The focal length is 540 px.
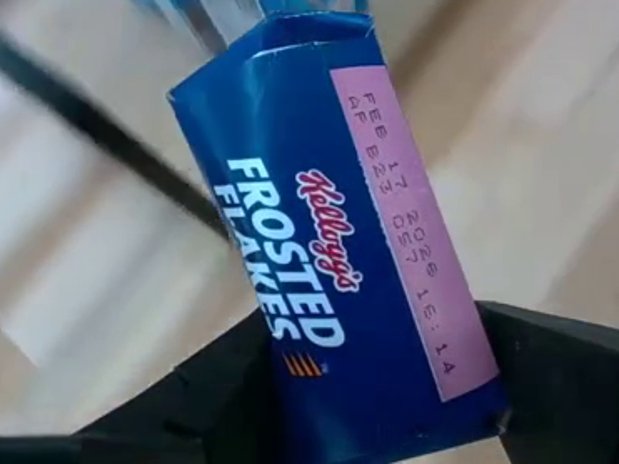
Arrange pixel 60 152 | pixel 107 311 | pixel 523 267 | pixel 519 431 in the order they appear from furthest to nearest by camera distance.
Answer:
pixel 60 152 > pixel 107 311 > pixel 523 267 > pixel 519 431

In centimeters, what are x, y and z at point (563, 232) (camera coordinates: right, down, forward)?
(13.4, 0.0, 28.0)

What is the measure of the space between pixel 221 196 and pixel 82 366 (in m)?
0.27

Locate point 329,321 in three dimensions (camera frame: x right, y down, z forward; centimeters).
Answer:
(0.3, 1.4, 8.2)

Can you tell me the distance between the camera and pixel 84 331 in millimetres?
322

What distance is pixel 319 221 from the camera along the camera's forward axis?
0.275ft

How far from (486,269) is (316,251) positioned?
0.22m

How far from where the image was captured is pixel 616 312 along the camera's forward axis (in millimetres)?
263

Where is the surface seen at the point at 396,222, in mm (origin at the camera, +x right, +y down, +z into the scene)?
(14, -1, 86)

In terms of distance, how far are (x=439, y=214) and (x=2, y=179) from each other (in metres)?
0.36

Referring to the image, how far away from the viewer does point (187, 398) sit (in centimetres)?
6.7

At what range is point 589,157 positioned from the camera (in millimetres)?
288

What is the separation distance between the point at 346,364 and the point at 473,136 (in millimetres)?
252

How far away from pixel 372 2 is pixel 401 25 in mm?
27

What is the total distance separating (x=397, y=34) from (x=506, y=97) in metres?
0.08

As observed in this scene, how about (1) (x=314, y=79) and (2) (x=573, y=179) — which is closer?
(1) (x=314, y=79)

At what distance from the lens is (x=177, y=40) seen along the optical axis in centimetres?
33.4

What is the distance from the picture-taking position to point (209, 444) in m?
0.06

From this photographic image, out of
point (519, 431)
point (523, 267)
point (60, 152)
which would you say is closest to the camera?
point (519, 431)

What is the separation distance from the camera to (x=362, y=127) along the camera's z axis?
88 mm

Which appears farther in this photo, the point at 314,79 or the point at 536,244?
the point at 536,244

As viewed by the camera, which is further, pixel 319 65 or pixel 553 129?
pixel 553 129

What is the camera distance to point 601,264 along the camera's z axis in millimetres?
271
